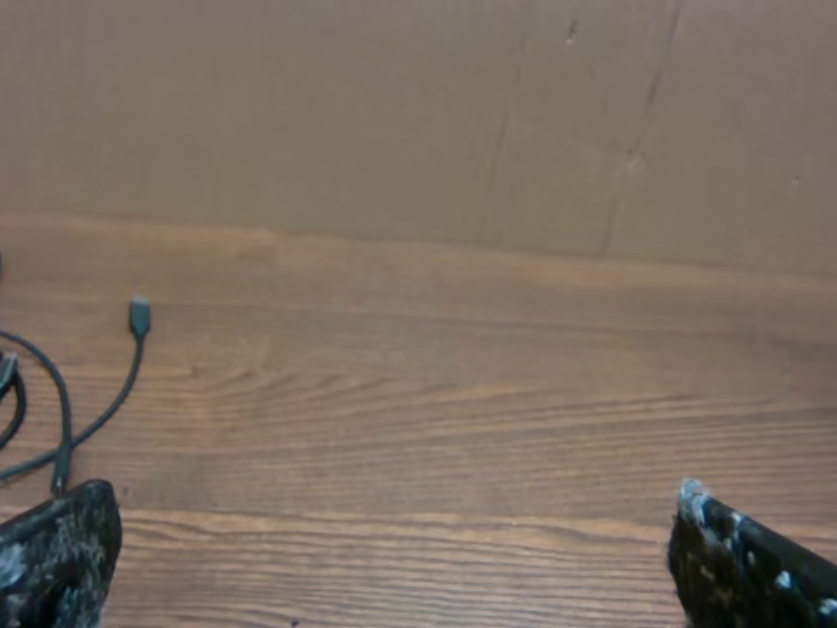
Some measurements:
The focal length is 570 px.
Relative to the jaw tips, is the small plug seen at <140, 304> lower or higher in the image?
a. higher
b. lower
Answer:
a.
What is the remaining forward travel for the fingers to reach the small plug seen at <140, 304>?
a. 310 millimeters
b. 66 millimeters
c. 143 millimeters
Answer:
a.
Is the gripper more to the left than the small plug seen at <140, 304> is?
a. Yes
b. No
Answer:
b.
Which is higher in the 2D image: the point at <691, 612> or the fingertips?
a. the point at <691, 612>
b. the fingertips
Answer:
b.
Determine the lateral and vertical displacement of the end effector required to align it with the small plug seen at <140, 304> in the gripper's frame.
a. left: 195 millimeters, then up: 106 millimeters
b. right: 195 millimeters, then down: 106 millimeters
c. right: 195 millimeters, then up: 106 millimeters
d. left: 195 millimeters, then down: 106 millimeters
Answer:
d.
